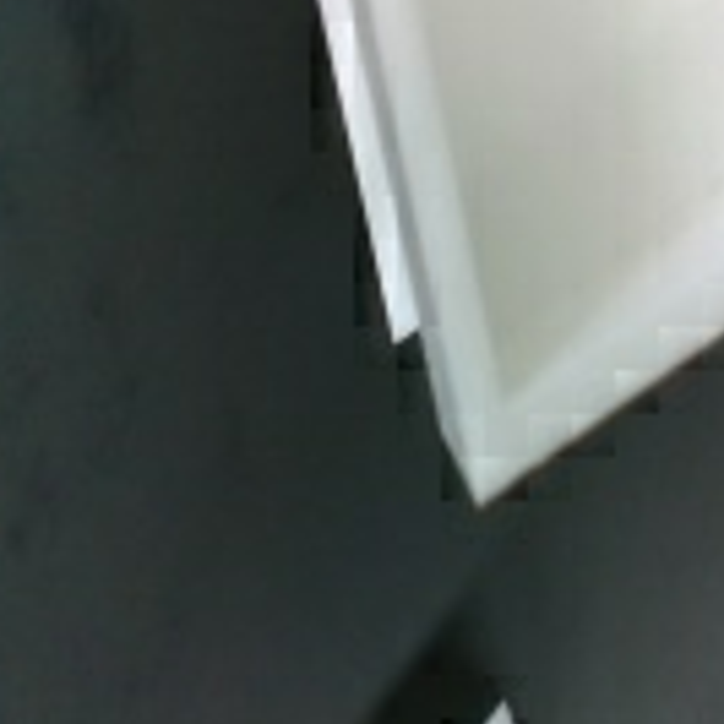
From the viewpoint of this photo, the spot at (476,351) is 3.2 inches away.
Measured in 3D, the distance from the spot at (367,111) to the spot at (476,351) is 4.9 inches.
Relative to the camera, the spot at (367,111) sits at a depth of 7.9 inches.
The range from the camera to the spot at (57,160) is 7.8 inches.
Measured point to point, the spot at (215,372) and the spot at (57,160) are 1.7 inches apart.
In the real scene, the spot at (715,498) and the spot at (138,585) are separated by 5.5 inches, point to point.
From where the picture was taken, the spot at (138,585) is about 8.0 inches away.
